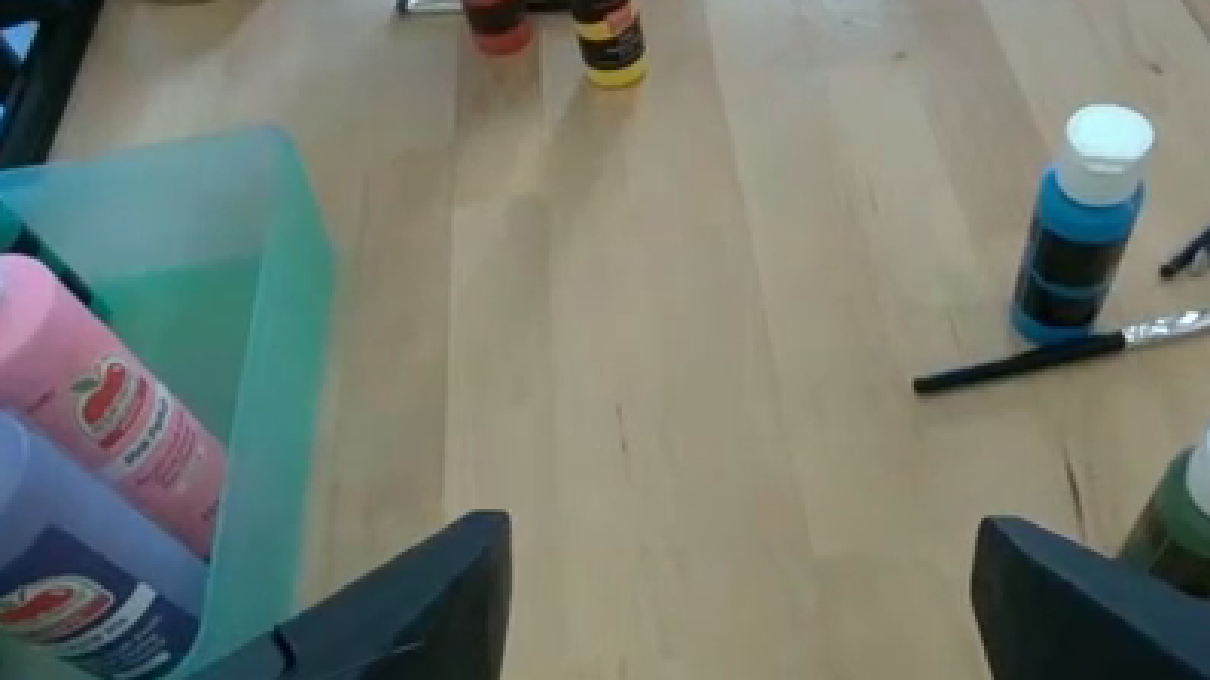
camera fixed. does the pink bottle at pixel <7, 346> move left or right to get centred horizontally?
right

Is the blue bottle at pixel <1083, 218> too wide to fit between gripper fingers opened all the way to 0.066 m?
no

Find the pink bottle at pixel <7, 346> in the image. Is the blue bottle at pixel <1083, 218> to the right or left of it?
right

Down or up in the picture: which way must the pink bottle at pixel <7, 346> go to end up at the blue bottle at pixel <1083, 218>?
up

